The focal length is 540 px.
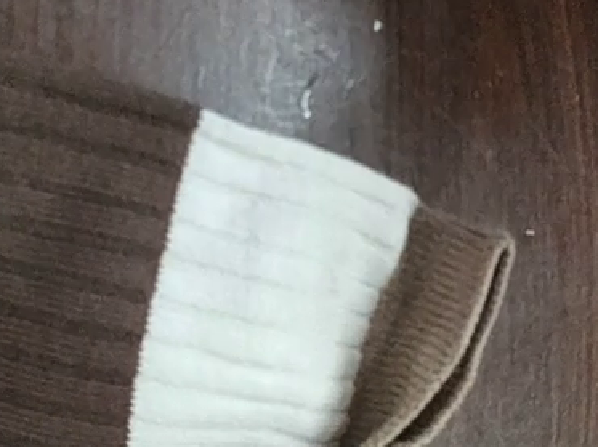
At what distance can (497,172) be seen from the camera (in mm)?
120

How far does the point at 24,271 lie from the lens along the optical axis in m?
0.077

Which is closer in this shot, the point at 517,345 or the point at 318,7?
the point at 318,7

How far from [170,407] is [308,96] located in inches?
2.36

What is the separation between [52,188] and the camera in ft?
0.259

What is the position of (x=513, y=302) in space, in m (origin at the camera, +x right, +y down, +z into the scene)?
(0.053, 0.020, 0.125)

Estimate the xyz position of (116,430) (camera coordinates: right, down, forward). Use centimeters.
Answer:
(-3.1, 3.4, 8.3)

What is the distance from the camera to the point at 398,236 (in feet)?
0.337

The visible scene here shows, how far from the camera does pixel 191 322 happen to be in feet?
0.282

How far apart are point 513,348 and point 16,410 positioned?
111 millimetres

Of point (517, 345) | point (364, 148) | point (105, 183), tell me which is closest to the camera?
point (105, 183)

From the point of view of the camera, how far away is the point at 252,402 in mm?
90

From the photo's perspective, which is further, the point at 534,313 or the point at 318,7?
the point at 534,313

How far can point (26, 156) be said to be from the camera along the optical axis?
3.02 inches

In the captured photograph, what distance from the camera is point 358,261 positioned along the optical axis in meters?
0.099

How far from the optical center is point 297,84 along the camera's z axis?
3.80 inches

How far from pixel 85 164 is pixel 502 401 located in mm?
110

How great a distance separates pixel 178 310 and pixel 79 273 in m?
0.017

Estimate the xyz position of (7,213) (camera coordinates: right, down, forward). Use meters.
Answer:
(-0.045, -0.001, 0.076)

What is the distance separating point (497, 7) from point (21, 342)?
0.124 metres

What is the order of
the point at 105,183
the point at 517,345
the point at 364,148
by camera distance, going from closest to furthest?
the point at 105,183, the point at 364,148, the point at 517,345

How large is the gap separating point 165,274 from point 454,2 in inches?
3.37

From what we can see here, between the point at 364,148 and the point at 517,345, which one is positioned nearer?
the point at 364,148
